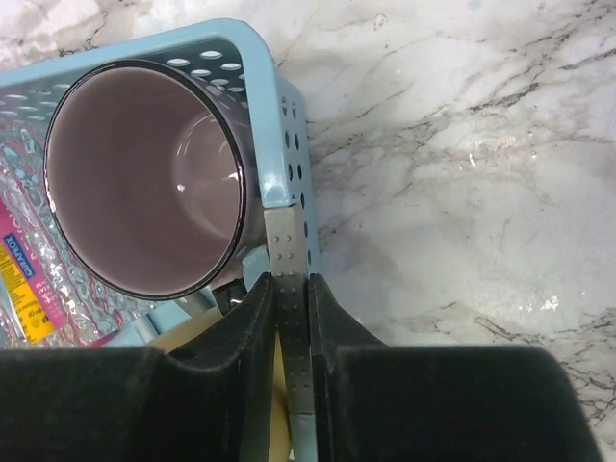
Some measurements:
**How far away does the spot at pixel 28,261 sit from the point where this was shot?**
246 millimeters.

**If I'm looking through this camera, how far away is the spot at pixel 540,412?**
30 millimeters.

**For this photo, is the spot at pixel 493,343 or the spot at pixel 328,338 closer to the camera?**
The spot at pixel 328,338.

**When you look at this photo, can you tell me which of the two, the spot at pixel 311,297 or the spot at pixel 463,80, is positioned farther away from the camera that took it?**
The spot at pixel 463,80.

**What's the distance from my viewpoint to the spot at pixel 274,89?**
126 millimeters.

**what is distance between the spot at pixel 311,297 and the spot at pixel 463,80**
135 millimeters.

